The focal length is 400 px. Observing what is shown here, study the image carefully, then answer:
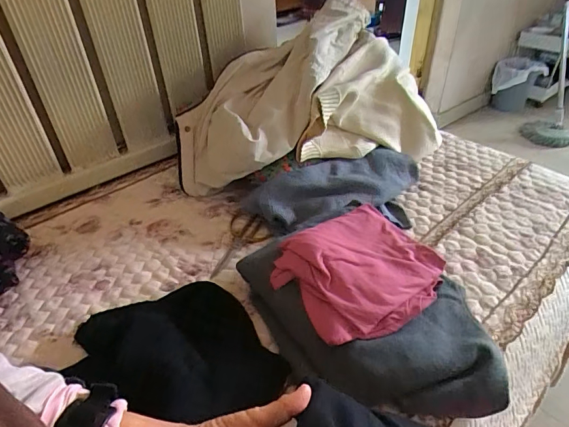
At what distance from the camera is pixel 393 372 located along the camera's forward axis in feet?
1.569

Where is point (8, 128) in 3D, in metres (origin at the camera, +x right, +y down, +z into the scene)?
(-0.509, -0.156, 0.730)

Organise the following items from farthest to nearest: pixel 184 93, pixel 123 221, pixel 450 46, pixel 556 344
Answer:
pixel 450 46, pixel 184 93, pixel 123 221, pixel 556 344

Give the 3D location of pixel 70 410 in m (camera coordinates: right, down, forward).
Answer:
(-0.170, 0.156, 0.313)

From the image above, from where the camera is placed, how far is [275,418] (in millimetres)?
332

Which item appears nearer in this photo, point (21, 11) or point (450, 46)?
point (21, 11)

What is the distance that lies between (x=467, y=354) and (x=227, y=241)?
425 millimetres

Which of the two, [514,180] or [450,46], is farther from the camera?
[450,46]

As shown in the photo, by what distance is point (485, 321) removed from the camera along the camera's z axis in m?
0.589

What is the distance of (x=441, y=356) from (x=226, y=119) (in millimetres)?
522

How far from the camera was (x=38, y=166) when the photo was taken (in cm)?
77.1

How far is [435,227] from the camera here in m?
0.754

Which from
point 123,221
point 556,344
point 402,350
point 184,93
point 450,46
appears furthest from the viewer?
point 450,46

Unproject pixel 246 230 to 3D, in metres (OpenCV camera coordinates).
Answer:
(-0.073, 0.032, 0.767)

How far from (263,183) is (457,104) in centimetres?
176.0

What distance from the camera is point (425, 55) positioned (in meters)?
1.957

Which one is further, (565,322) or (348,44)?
(348,44)

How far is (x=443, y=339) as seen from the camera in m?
0.510

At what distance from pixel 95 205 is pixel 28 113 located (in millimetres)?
205

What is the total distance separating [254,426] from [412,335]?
0.839 ft

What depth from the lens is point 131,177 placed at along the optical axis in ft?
2.930

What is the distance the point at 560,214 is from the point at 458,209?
0.204 meters

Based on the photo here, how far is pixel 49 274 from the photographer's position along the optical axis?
2.195ft
